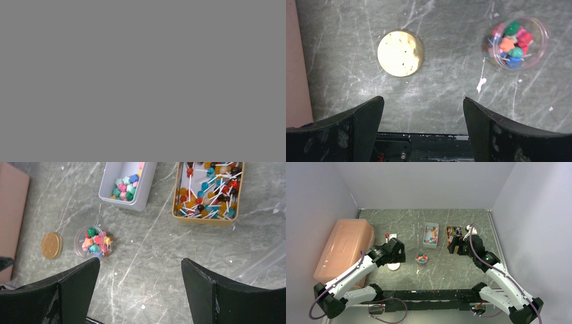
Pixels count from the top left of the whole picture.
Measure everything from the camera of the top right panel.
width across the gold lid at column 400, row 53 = 3 inches
